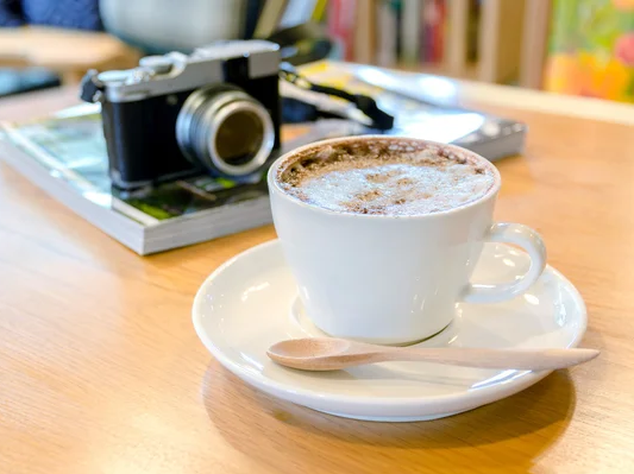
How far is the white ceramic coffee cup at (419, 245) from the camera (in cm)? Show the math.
Edges: (279, 241), (543, 241)
Actual span across the view ≈ 14.5 cm
Apparent span = 543 − 279 = 264 px
Focal length ≈ 770 px
Depth = focal length × actual span ÷ apparent span = 770 × 14.5 ÷ 264 = 42.3 cm
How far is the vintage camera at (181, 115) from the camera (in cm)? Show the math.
Edges: (80, 96), (279, 96)
Actual span across the view ≈ 18.1 cm
Apparent span = 279 − 80 = 199 px
Depth = focal length × actual span ÷ apparent span = 770 × 18.1 ÷ 199 = 70.0 cm
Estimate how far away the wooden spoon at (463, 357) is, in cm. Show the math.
Edges: (267, 353), (599, 353)
Actual span across the view ≈ 16.9 cm
Apparent span = 599 − 267 = 332 px
Depth = focal length × actual span ÷ apparent span = 770 × 16.9 ÷ 332 = 39.2 cm
